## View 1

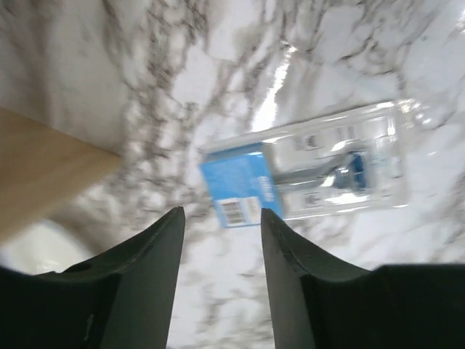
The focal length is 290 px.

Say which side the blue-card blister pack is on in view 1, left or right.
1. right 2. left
1
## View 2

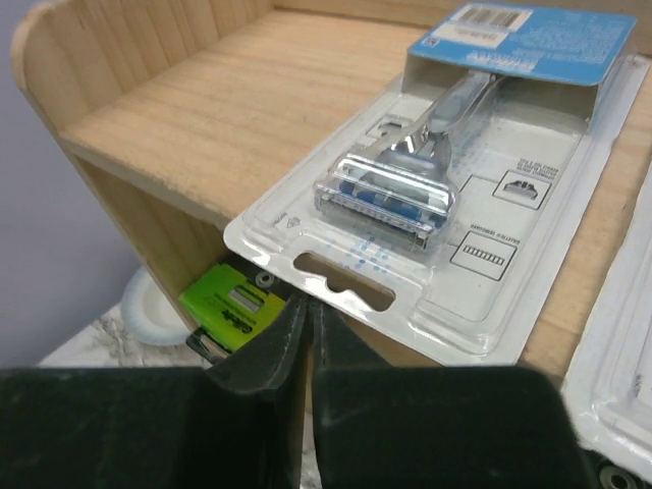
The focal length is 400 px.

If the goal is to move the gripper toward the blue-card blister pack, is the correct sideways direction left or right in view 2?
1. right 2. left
1
